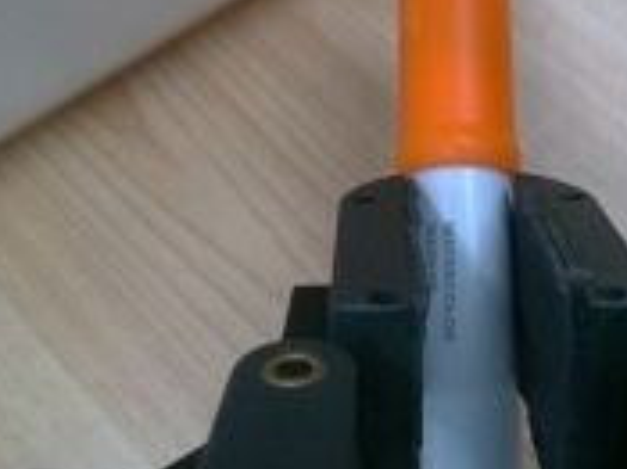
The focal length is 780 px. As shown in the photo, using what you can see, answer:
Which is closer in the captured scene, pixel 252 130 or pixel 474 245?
pixel 474 245

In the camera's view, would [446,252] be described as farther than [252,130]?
No

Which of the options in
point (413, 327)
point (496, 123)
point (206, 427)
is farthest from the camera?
point (206, 427)

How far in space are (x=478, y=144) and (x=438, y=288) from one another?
0.79 inches

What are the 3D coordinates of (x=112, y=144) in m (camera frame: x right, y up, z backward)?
(-0.038, 0.017, -0.153)

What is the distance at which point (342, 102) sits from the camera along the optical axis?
0.147 metres

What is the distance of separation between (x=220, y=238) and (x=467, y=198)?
60mm

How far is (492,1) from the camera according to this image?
111mm

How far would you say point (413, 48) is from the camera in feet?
0.368

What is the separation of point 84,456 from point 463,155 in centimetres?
8.4

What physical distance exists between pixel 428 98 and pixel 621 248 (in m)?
0.037

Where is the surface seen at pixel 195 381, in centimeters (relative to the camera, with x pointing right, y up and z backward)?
(-2.0, -2.5, -13.8)

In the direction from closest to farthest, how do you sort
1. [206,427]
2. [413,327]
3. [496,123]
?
1. [413,327]
2. [496,123]
3. [206,427]

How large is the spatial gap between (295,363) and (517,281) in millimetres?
34

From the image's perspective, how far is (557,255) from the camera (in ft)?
0.261

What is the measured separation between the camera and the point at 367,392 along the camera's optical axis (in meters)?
0.077

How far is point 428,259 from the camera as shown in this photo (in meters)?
0.096

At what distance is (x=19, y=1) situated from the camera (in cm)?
12.1

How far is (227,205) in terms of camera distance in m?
0.146

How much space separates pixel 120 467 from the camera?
0.137m

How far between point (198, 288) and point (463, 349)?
0.065 meters

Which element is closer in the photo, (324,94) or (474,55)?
(474,55)

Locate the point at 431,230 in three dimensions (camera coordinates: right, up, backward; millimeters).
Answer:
(15, 0, -97)
